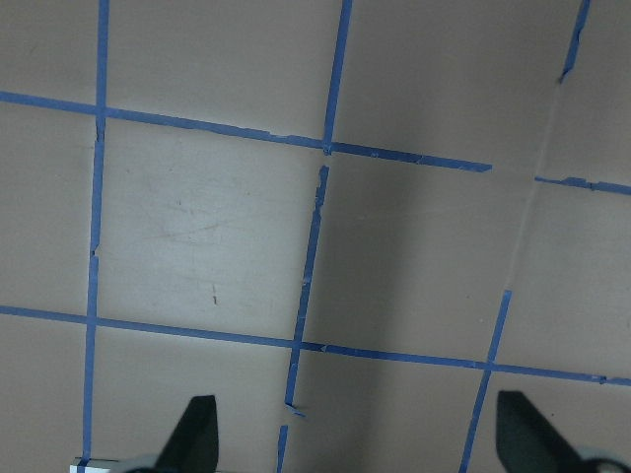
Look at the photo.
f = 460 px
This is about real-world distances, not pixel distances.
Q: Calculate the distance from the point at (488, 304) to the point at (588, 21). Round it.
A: about 13 inches
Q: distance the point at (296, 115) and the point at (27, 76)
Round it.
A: about 11 inches
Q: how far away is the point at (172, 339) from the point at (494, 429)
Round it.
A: about 17 inches
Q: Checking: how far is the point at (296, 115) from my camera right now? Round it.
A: about 19 inches
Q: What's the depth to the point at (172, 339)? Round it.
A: about 21 inches
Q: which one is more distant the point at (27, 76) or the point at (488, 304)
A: the point at (488, 304)
